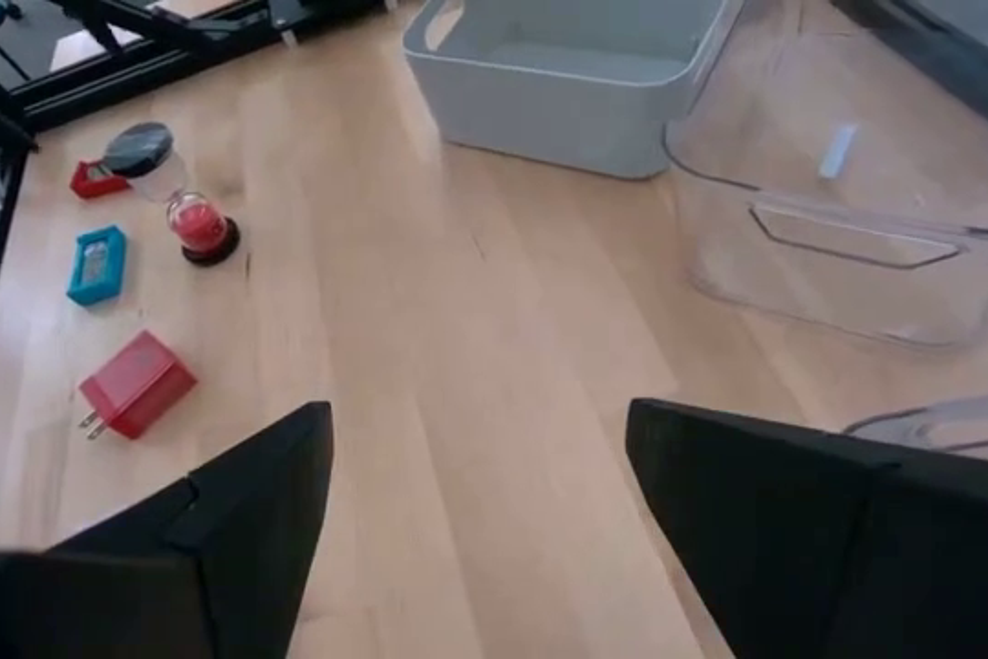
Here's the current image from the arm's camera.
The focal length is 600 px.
Query: The red-sand hourglass would fall on which page of a book spread, left or right, if the image is printed mirrored?
Result: right
Query: If this image is rotated 90 degrees clockwise, would the red-sand hourglass end up above or below the gripper?
Result: above
Query: If a loop walks image rows from top to bottom, which of the red charger block at pixel (143, 381) or the red-sand hourglass does it hit last?
Result: the red charger block
Query: In a horizontally flipped print of this photo, which half, right or left, should you tell a friend to check for the red charger block at pixel (143, 381)?
Result: right
Query: If this image were rotated 180 degrees, which side of the red charger block at pixel (143, 381) would the gripper be on, right or left?
Result: left
